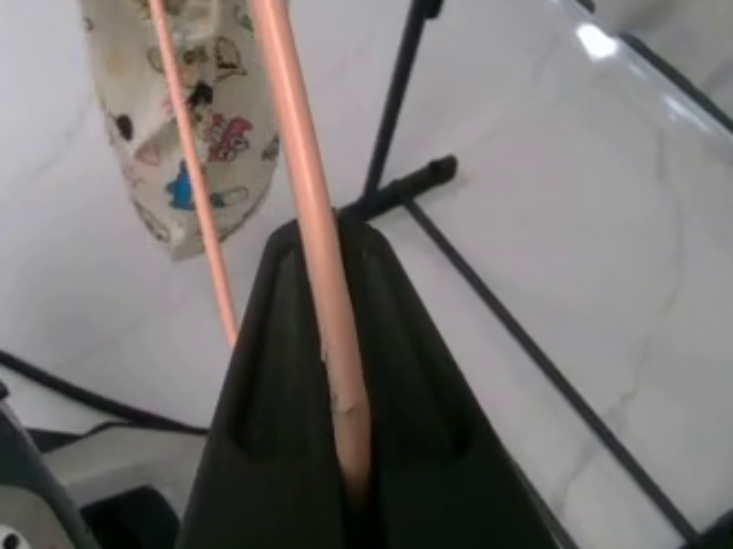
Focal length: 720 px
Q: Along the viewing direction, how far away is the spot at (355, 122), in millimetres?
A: 1408
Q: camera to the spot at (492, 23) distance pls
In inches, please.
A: 62.7
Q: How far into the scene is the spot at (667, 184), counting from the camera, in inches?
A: 57.4
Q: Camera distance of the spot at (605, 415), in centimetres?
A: 121.4
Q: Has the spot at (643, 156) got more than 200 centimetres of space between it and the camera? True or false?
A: False
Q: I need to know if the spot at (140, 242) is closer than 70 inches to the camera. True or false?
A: True
